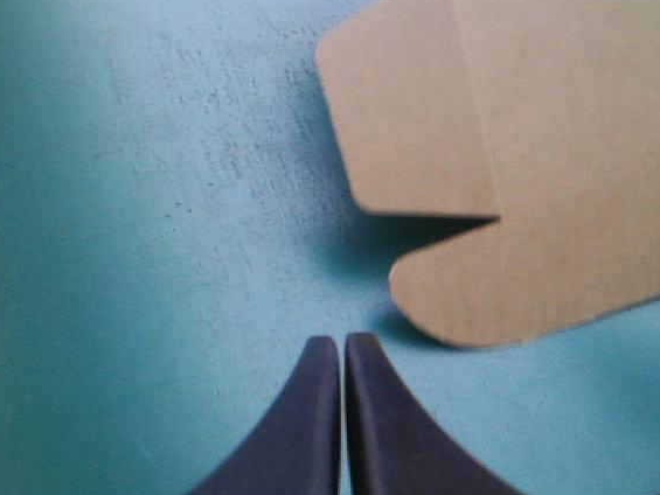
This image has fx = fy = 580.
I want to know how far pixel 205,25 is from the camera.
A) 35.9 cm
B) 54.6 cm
B
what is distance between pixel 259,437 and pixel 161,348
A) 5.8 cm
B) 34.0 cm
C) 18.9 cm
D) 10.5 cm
B
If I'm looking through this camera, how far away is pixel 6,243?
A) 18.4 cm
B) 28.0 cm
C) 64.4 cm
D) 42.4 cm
D
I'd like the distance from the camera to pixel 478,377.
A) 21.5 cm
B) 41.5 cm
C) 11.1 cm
B
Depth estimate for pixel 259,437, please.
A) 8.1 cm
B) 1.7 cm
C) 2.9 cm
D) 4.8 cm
A
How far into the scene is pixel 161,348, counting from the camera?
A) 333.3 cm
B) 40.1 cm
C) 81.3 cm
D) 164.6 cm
B
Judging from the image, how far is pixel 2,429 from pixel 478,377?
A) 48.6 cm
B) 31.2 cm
B
